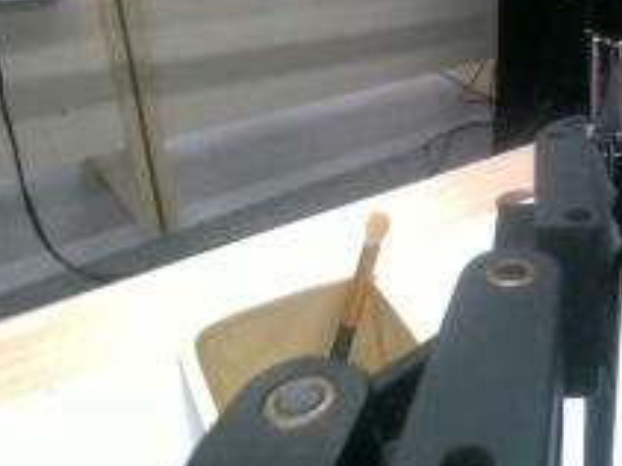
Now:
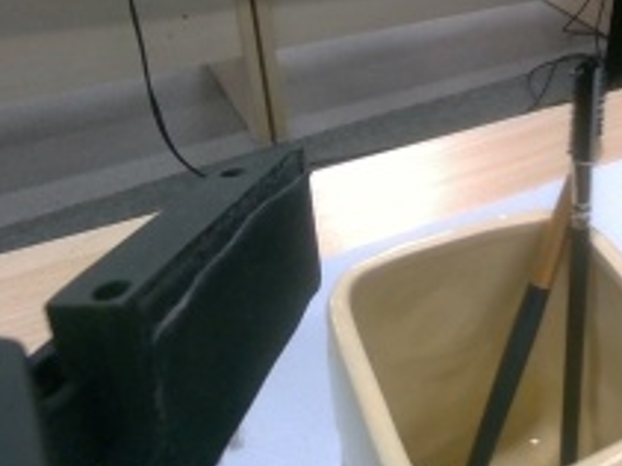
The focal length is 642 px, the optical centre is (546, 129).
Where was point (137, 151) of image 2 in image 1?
[8, 255]
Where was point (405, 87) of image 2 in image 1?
[301, 166]
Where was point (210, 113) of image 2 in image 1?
[92, 208]
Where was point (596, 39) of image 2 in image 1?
[490, 107]
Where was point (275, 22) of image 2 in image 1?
[161, 112]
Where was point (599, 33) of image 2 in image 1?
[491, 102]
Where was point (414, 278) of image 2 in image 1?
[249, 327]
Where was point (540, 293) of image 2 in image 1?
[348, 329]
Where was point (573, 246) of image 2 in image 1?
[370, 293]
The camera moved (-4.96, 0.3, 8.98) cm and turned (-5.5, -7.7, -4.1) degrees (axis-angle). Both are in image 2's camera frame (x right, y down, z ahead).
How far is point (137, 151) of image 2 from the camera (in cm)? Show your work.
Match in image 1: (8, 255)
Lens distortion: too large to triangulate
Depth ≈ 143.4 cm
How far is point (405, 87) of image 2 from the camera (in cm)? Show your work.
Match in image 1: (301, 166)
Lens distortion: small
With the camera's turn undone = (301, 166) rotated by (5.5, 7.7, 4.1) degrees = (396, 90)
Disparity in x = 396 − 405 = -9 px, too small to triangulate
Depth ≈ 179.5 cm
